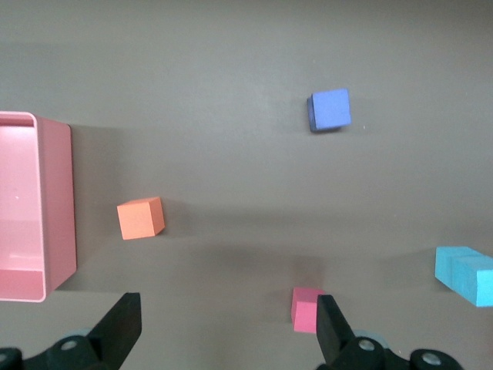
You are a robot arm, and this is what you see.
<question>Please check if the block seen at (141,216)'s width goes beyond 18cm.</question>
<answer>no</answer>
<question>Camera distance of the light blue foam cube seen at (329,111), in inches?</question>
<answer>19.5in.</answer>
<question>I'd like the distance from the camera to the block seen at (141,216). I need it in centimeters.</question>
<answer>Estimated at 53.2cm.</answer>
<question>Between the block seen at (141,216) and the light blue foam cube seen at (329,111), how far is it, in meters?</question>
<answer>I'd say 0.373m.</answer>
